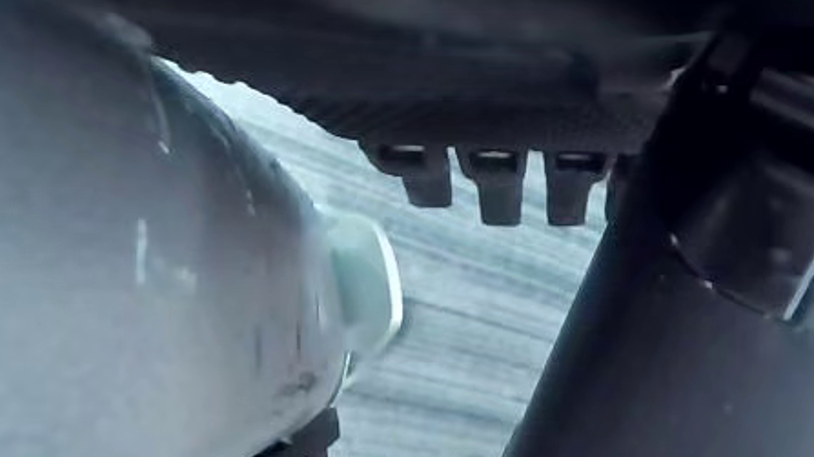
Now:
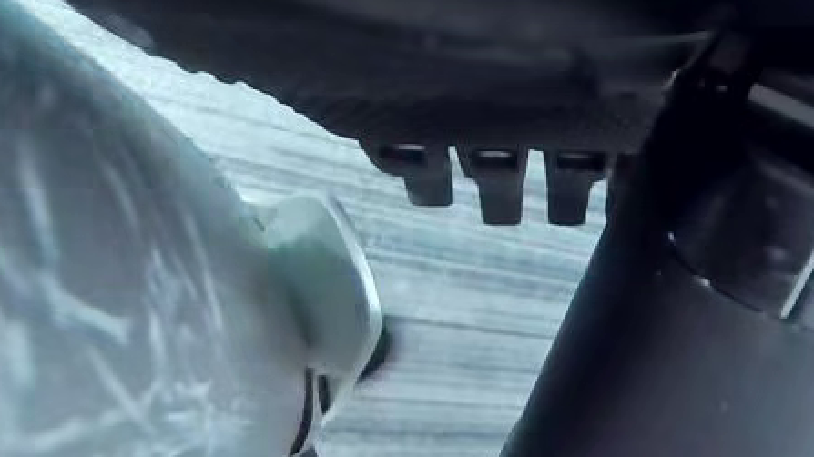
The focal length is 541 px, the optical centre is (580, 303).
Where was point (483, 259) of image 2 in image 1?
[490, 258]
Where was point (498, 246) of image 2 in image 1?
[506, 248]
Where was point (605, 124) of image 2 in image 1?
on the gripper
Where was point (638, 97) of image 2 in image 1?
on the gripper
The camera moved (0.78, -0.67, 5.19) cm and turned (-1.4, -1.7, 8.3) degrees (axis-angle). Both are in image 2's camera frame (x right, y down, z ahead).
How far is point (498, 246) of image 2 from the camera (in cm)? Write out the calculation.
Match in image 1: (506, 248)
Lens distortion: small
With the camera's turn undone = (506, 248) rotated by (1.4, 1.7, -8.3) degrees = (514, 245)
Disparity in x = 514 - 498 = 16 px
Pixels from centre = 514 - 580 = -66 px
Depth = (focal length × move right - pixels from centre × move ahead) / disparity = (541 × 0.78 - (-66) × 5.19) / 16 = (421.98 - (-342.54)) / 16 = 764.52 / 16 = 47.8 cm
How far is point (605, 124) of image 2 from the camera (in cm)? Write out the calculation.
Match in image 1: it moves with the camera, so can't triangulate
Depth ≈ 7.3 cm
